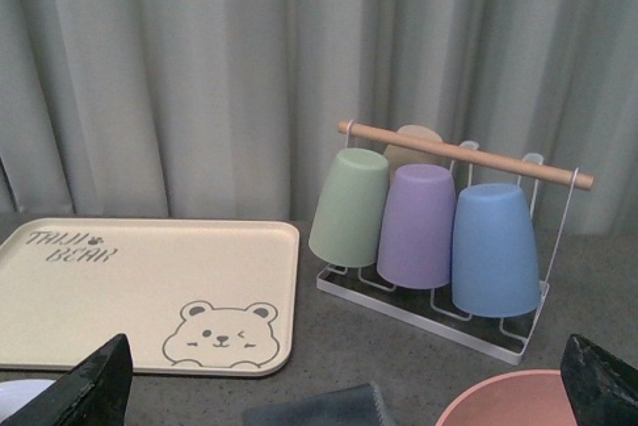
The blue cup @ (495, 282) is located 39 centimeters from the end effector's fingertips.
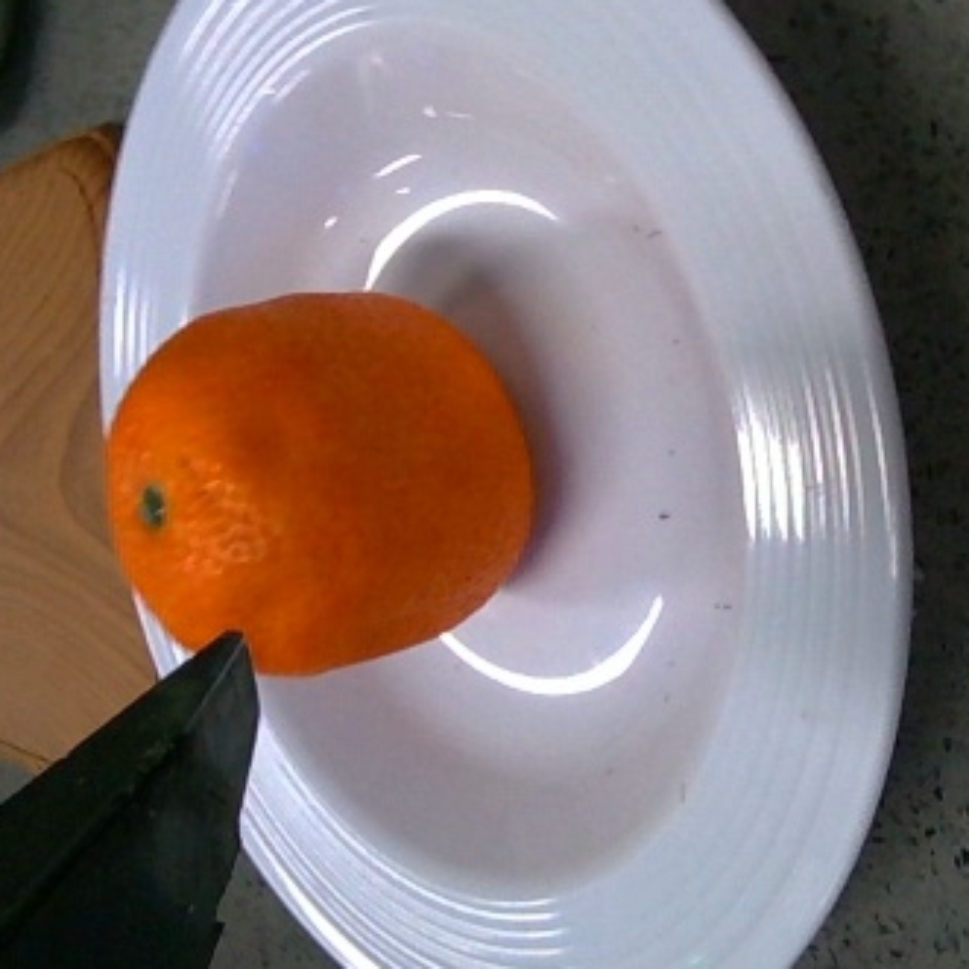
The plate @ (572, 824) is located 13 centimeters from the end effector's fingertips.
